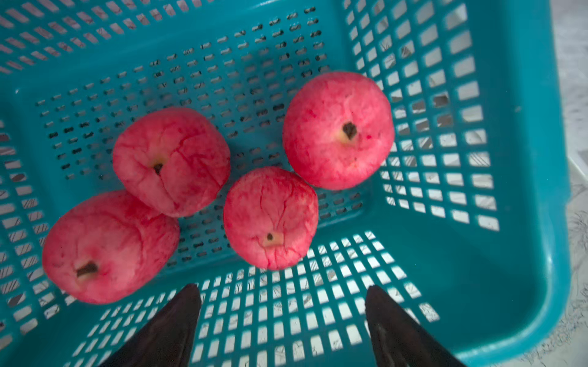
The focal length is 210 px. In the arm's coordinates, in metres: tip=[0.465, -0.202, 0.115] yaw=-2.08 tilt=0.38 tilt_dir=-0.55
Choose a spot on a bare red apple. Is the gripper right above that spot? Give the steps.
Bare red apple: pixel (111, 243)
Spot straight below the gripper: (283, 260)
Offset right in the image ≈ -0.105 m
Offset up in the image ≈ 0.011 m
Image right, in the arm's axes = (cos(yaw), sin(yaw)) = (cos(-2.08), sin(-2.08)) = (-0.487, -0.873)
Image up, in the arm's axes = (-sin(yaw), cos(yaw)) = (0.873, -0.487)
Move = offset right * image right + offset up * image up = -0.105 * (-0.487, -0.873) + 0.011 * (0.873, -0.487) = (0.061, 0.086) m
New position = tip + move = (0.465, -0.202) + (0.061, 0.086) = (0.526, -0.116) m
Distance to move = sqrt(0.061^2 + 0.086^2) = 0.105 m
Lined up (within 0.02 m)? 0.105 >= 0.02, so no
